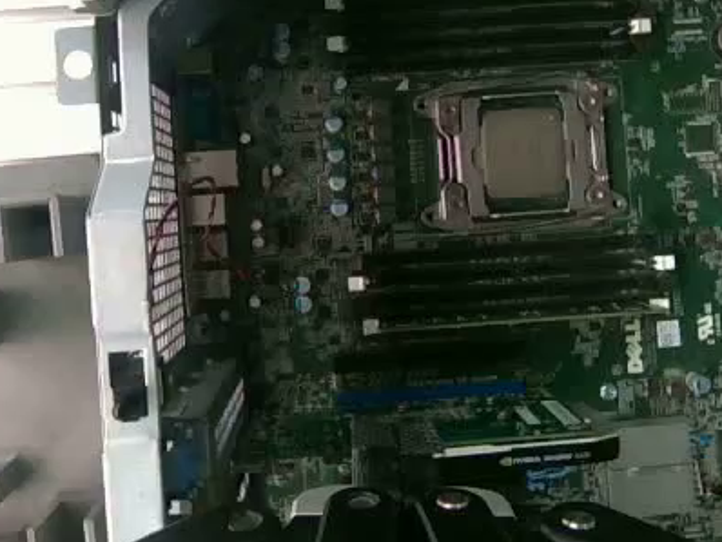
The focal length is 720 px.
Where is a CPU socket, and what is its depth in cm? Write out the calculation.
Pixel: (519, 140)
Edges: (440, 159), (605, 145)
Span in pixels = √((605 - 440)² + (159 - 145)²) = 166 px
Real span ≈ 8.2 cm
Distance from the camera = focal length × real span / span in pixels = 720 × 8.2 / 166 = 35.6 cm
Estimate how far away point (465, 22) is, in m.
0.361
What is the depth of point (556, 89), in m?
0.358
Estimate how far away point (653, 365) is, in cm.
35.8
